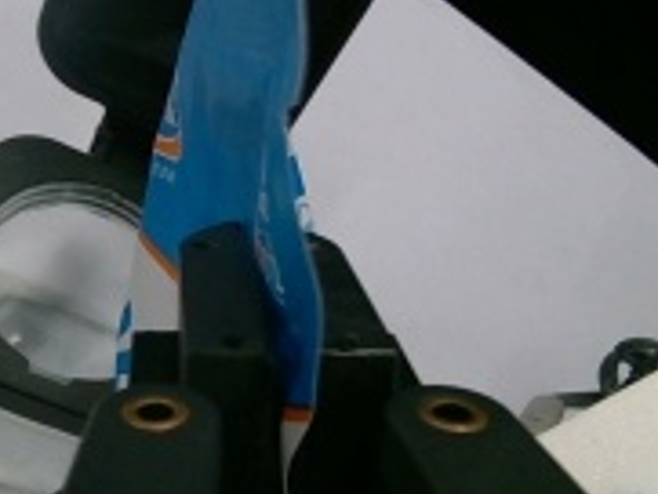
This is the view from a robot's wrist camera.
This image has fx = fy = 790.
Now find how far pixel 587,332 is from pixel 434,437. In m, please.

about 0.358 m

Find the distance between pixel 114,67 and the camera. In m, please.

about 0.208 m

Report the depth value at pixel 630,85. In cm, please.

about 78.5 cm

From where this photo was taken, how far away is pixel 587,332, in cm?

about 41.2 cm

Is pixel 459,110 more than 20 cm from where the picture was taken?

yes

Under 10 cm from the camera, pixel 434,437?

yes

